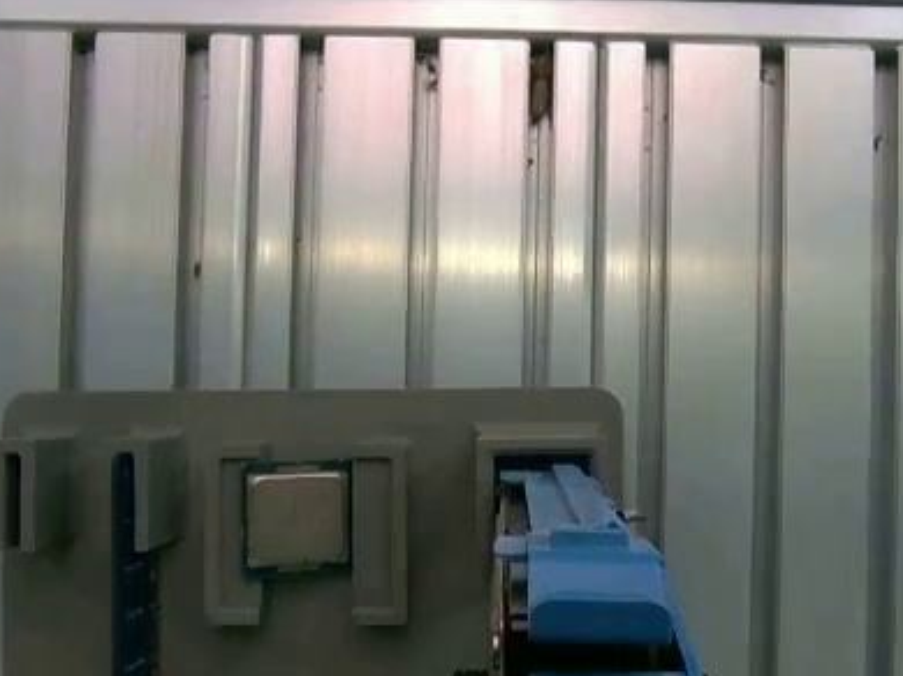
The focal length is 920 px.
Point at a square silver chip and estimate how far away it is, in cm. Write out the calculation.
Pixel: (299, 517)
Edges: (297, 466), (297, 570)
Size in the image = 570 - 466 = 104 px
Physical size ≈ 3.4 cm
Distance from the camera = focal length × physical size / size in the image = 920 × 3.4 / 104 = 30.1 cm
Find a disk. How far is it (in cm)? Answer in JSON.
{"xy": [589, 672], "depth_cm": 11.6}
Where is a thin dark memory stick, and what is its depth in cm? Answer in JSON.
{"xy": [133, 651], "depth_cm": 28.7}
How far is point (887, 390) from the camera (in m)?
0.318
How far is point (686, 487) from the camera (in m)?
0.314
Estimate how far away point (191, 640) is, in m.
0.303
